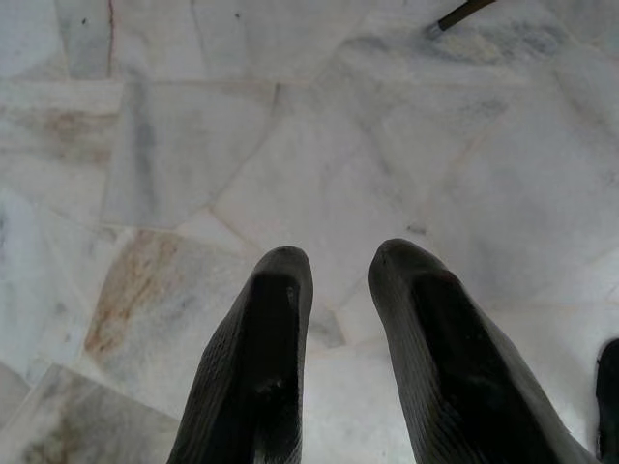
The vector from the pale marble floor at (192, 145) to the spot at (115, 362) has a length of 18 inches.
The range from the camera to the spot at (91, 407) is 31 inches.
Judging by eye, the spot at (491, 82) is 28 inches from the camera.
The spot at (91, 407) and the spot at (147, 301) sit about 9 inches from each other.
The pale marble floor at (192, 145) lies at roughly 32 inches from the camera.
The spot at (147, 301) has a depth from the camera of 31 inches.
